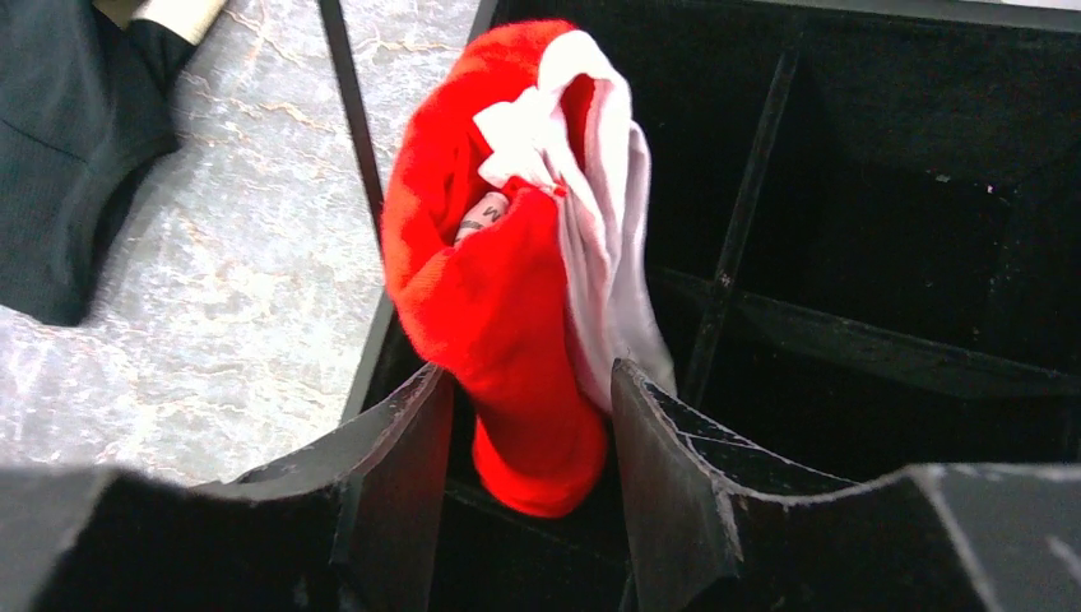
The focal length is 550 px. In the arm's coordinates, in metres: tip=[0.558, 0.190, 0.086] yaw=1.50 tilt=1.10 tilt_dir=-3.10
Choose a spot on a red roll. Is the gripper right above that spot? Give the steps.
Red roll: at (510, 281)
Spot straight below the gripper: (531, 369)
Error right in the picture ≈ 0.003 m
Error up in the picture ≈ 0.015 m
Picture right, in the arm's axes = (cos(yaw), sin(yaw)) = (cos(1.50), sin(1.50)) = (0.071, 0.997)
Picture up, in the arm's axes = (-sin(yaw), cos(yaw)) = (-0.997, 0.071)
Move = error right × picture right + error up × picture up = 0.003 × (0.071, 0.997) + 0.015 × (-0.997, 0.071) = (-0.015, 0.004) m
New position = tip + move = (0.558, 0.190) + (-0.015, 0.004) = (0.543, 0.194) m
Length of the move = √((-0.015)² + 0.004²) = 0.016 m
Lined up (within 0.02 m)? 0.016 < 0.02, so yes
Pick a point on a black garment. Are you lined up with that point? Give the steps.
Black garment: at (64, 153)
Spot straight below the gripper: (531, 369)
Error right in the picture ≈ -0.236 m
Error up in the picture ≈ 0.109 m
Picture right, in the arm's axes = (cos(yaw), sin(yaw)) = (cos(1.50), sin(1.50)) = (0.071, 0.997)
Picture up, in the arm's axes = (-sin(yaw), cos(yaw)) = (-0.997, 0.071)
Move = error right × picture right + error up × picture up = -0.236 × (0.071, 0.997) + 0.109 × (-0.997, 0.071) = (-0.125, -0.228) m
New position = tip + move = (0.558, 0.190) + (-0.125, -0.228) = (0.433, -0.038) m
Length of the move = √((-0.125)² + (-0.228)²) = 0.260 m
Lined up (within 0.02 m)? 0.260 ≥ 0.02, so no
